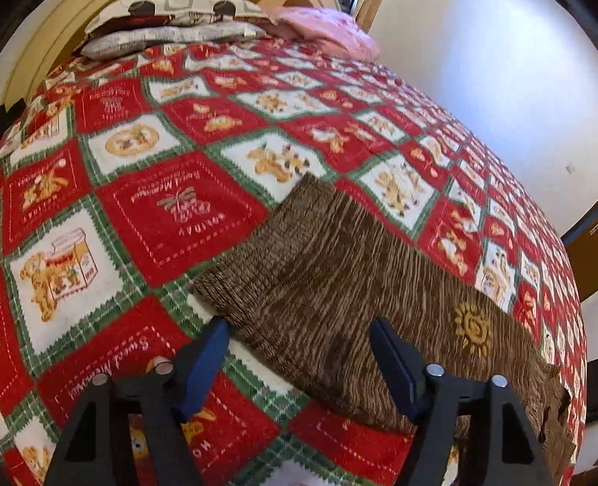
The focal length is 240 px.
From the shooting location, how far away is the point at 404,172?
0.948ft

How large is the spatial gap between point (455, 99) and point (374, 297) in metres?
2.198

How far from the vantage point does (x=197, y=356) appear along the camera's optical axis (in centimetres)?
7.8

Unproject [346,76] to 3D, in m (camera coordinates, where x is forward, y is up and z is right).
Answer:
(0.525, 0.443, 0.125)

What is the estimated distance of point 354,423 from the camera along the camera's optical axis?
4.05 inches

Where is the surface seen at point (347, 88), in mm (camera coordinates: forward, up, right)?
(440, 333, 103)

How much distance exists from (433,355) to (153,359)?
0.177 metres

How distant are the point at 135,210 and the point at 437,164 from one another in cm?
44.0

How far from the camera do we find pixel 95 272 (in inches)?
3.83

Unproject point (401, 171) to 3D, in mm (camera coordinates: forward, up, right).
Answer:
(288, 95, 133)

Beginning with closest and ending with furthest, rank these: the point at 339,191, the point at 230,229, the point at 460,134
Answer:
the point at 230,229 < the point at 339,191 < the point at 460,134

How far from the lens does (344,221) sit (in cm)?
18.0

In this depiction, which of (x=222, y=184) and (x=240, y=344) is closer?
(x=240, y=344)

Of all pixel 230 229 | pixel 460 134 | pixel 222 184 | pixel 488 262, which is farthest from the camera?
pixel 460 134

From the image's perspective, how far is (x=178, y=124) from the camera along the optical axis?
0.632 feet

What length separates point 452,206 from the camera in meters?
0.292

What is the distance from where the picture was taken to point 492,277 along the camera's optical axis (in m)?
0.226

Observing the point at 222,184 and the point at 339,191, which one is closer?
the point at 222,184

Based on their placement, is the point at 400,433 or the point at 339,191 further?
the point at 339,191

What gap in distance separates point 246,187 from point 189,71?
11.45 inches

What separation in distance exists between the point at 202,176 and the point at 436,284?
0.689 ft

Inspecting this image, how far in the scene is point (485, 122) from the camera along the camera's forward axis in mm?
1386

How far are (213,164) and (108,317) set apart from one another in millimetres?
133
